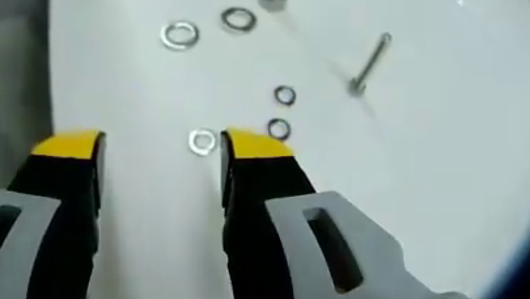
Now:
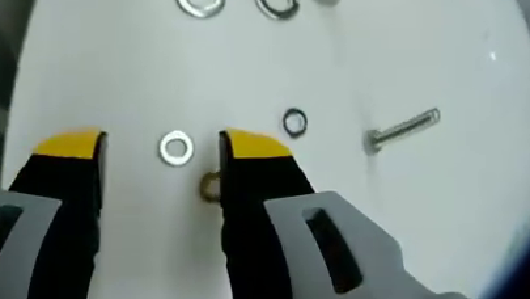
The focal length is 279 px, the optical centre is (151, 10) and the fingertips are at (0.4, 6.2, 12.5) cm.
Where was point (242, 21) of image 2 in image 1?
[216, 42]
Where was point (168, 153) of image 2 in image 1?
[196, 147]
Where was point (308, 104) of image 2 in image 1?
[289, 80]
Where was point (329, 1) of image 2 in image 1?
[279, 6]
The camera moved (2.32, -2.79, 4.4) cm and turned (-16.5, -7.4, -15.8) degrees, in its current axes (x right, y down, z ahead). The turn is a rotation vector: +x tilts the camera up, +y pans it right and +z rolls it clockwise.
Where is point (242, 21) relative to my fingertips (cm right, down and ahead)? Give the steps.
Same point in image 1: (216, 42)
Lens distortion: small
With the camera's turn undone = (216, 42) rotated by (16.5, 7.4, 15.8) degrees = (255, -16)
Parallax in y = -16 − 21 = -37 px
Pixels from centre = -16 − 10 = -26 px
Depth = (focal length × move down − pixels from centre × move ahead) / parallax = (279 × (-2.79) − (-26) × 4.4) / (-37) = (-778.41 − (-114.4)) / (-37) = -664.01 / (-37) = 17.9 cm
Right of the camera ≈ 6.1 cm
Down from the camera ≈ 0.7 cm
Offset = (right, down, depth) − fingertips = (6.1, 0.7, 17.9) − (0.4, 6.2, 12.5) = (5.7, -5.5, 5.4) cm
Between the fingers? no
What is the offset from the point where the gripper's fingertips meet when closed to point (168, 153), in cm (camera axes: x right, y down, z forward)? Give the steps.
Same point in image 1: (196, 147)
Lens distortion: significant, but it mostly cancels in the depth
With the camera's turn undone = (196, 147) rotated by (16.5, 7.4, 15.8) degrees = (201, 71)
Parallax in y = 71 − 153 = -82 px
Pixels from centre = 71 − 10 = 61 px
Depth = (focal length × move down − pixels from centre × move ahead) / parallax = (279 × (-2.79) − 61 × 4.4) / (-82) = (-778.41 − 268.4) / (-82) = -1046.81 / (-82) = 12.8 cm
Right of the camera ≈ 0.8 cm
Down from the camera ≈ 7.3 cm
Offset = (right, down, depth) − fingertips = (0.8, 7.3, 12.8) − (0.4, 6.2, 12.5) = (0.4, 1.1, 0.3) cm
Between the fingers? maybe
